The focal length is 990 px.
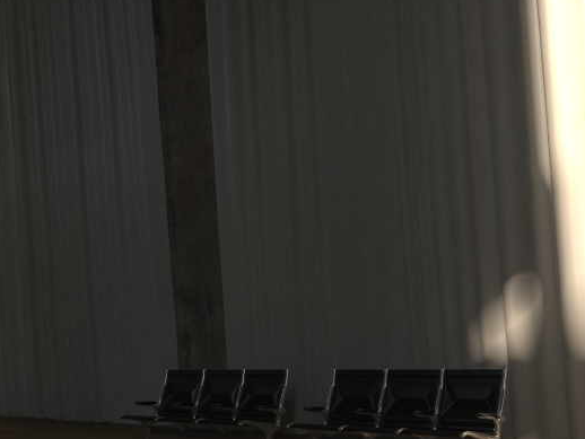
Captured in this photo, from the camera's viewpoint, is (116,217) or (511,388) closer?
(511,388)

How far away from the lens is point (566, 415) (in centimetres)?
834

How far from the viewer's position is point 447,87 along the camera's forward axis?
909 cm

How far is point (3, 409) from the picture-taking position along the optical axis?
1424 cm

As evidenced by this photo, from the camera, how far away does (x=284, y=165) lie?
1043 centimetres

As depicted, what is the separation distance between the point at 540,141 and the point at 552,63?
0.66 metres

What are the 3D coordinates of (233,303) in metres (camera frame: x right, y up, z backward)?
(-0.66, -0.94, -11.04)

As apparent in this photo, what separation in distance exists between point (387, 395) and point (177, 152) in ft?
15.3

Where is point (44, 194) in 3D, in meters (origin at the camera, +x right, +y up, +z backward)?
(-3.36, 0.33, -13.55)

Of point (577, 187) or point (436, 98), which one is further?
point (436, 98)

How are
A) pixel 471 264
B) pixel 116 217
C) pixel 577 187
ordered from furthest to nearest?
pixel 116 217 > pixel 471 264 > pixel 577 187

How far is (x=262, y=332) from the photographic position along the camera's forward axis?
10629 mm

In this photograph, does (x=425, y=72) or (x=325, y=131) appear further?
(x=325, y=131)

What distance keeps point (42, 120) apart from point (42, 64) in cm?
74

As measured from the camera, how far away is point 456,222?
9002mm

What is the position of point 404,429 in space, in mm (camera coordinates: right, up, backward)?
(888, -1659, -7748)

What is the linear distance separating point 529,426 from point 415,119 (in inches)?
118

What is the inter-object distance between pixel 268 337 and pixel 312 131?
2260 mm

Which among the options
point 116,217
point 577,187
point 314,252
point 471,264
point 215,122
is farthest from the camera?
point 116,217

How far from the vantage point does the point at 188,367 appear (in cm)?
1179

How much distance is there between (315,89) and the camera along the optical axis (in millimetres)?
10256

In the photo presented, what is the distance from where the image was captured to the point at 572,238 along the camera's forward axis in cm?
825

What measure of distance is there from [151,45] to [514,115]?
5.08 meters
